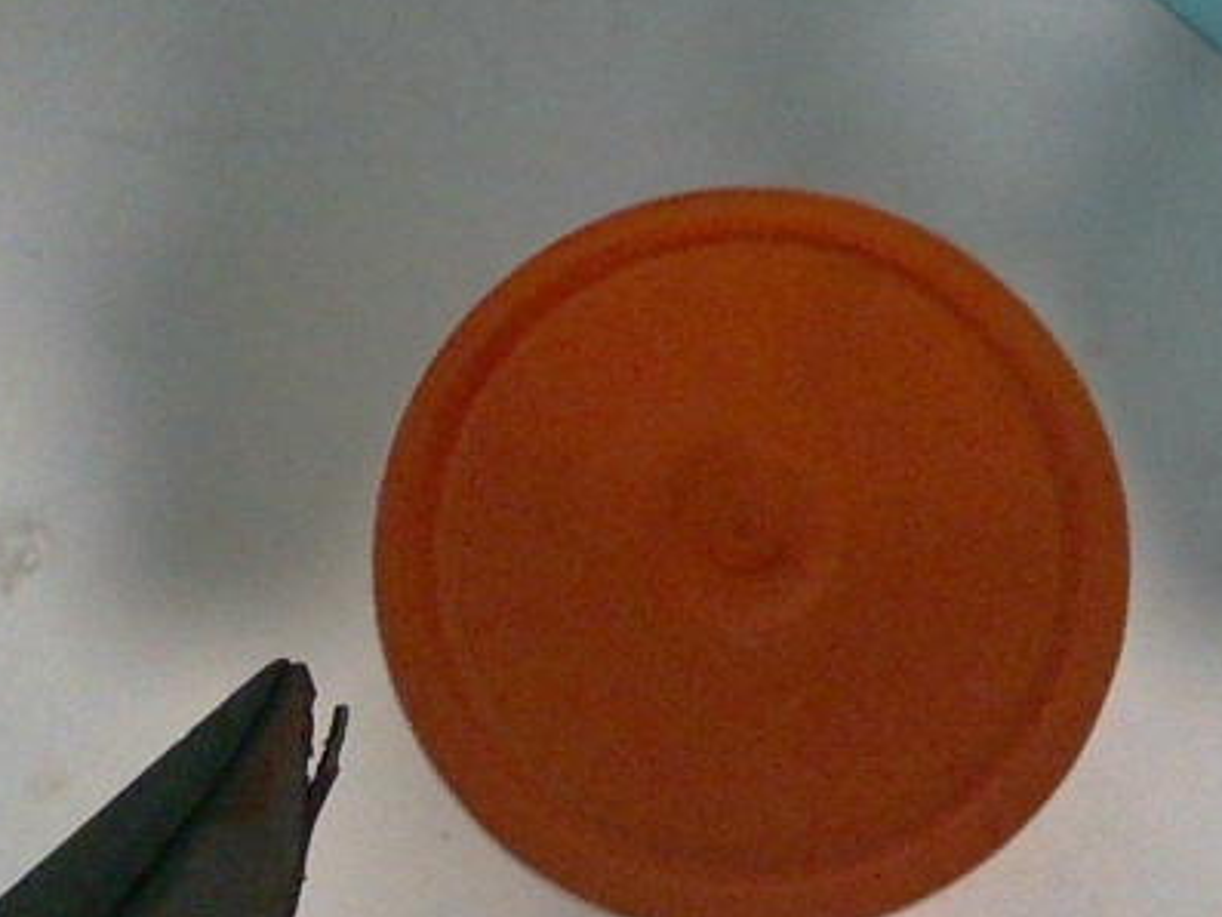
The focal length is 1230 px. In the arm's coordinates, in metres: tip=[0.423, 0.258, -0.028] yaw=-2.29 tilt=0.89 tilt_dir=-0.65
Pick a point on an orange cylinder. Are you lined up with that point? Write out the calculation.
Orange cylinder: pixel (755, 555)
Where the gripper would land if lowered straight down: (757, 670)
Error right in the image ≈ 0.000 m
Error up in the image ≈ 0.003 m
Image right, in the arm's axes = (cos(yaw), sin(yaw)) = (cos(-2.29), sin(-2.29)) = (-0.659, -0.752)
Image up, in the arm's axes = (-sin(yaw), cos(yaw)) = (0.752, -0.659)
Move = error right * image right + error up * image up = 0.000 * (-0.659, -0.752) + 0.003 * (0.752, -0.659) = (0.002, -0.002) m
Goal = tip + move = (0.423, 0.258) + (0.002, -0.002) = (0.425, 0.256) m
Length of the move = sqrt(0.002^2 + (-0.002)^2) = 0.003 m
Lined up (within 0.02 m)? 0.003 < 0.02, so yes
